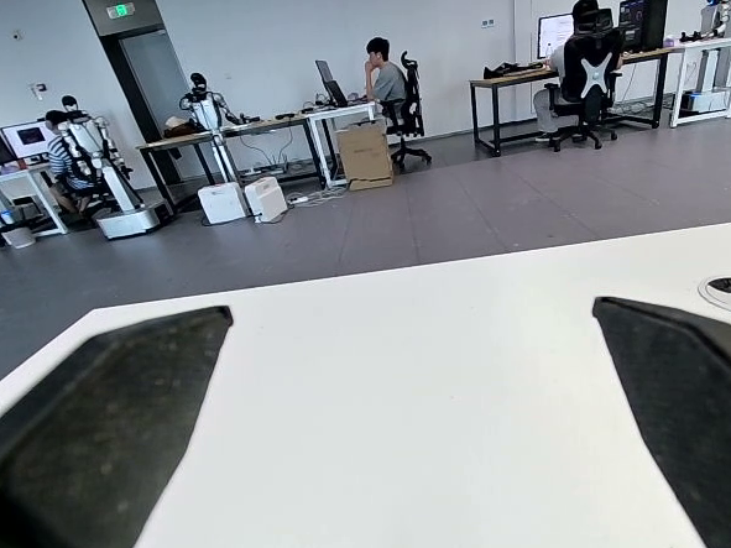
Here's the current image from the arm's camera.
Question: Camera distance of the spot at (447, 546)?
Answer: That's 18.5 centimetres.

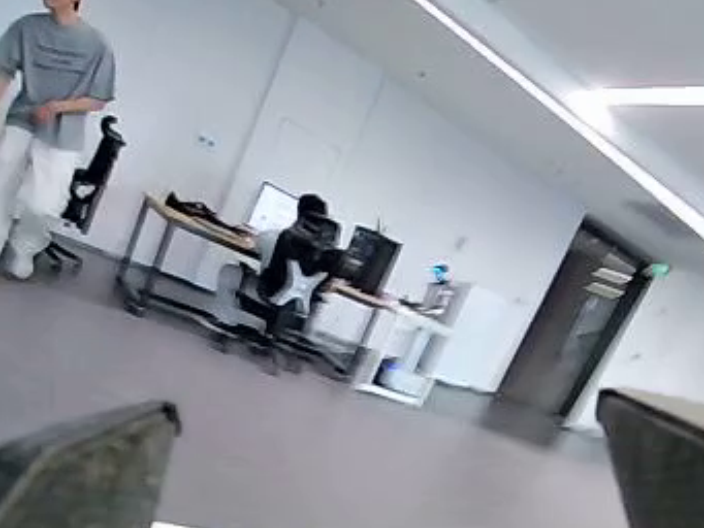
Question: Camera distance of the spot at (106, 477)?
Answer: That's 7.2 centimetres.

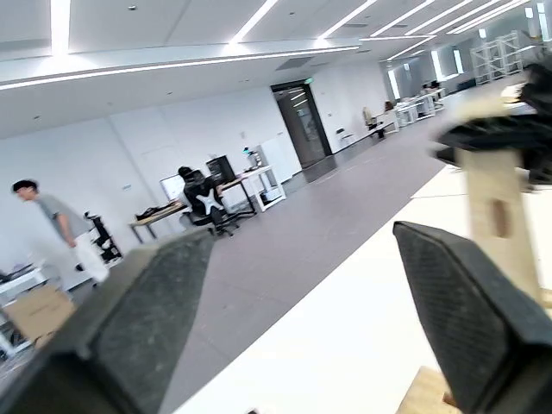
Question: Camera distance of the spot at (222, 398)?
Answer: That's 38.3 centimetres.

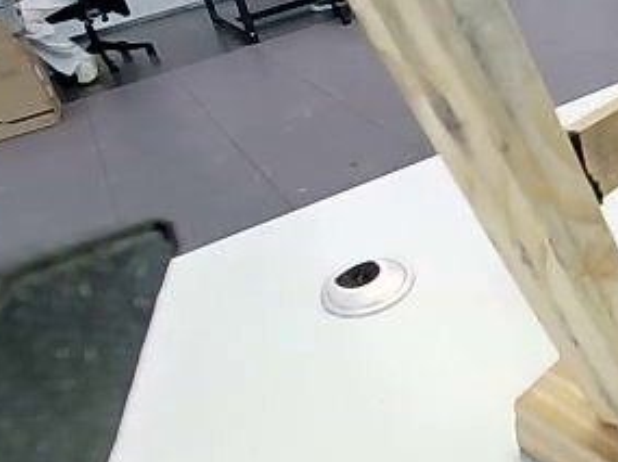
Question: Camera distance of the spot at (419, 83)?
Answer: That's 16.1 centimetres.

